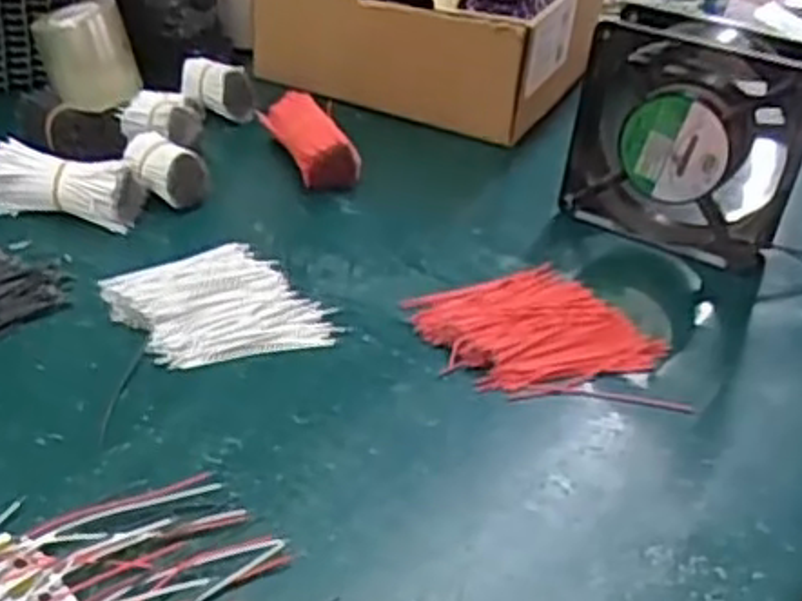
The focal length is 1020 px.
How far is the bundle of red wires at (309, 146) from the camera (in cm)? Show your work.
Edge pixels: (284, 92), (350, 188)
True size ≈ 7.6 cm
Size in the image = √((350 − 284)² + (188 − 92)²) = 116 px
Distance from the camera = focal length × true size ÷ size in the image = 1020 × 7.6 ÷ 116 = 66.8 cm
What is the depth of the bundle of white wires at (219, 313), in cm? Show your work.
Edge pixels: (98, 282), (341, 332)
True size ≈ 13.1 cm
Size in the image = √((341 − 98)² + (332 − 282)²) = 248 px
Distance from the camera = focal length × true size ÷ size in the image = 1020 × 13.1 ÷ 248 = 53.9 cm
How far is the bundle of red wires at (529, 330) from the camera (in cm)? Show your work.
Edge pixels: (410, 323), (666, 343)
True size ≈ 13.2 cm
Size in the image = √((666 − 410)² + (343 − 323)²) = 257 px
Distance from the camera = focal length × true size ÷ size in the image = 1020 × 13.2 ÷ 257 = 52.4 cm
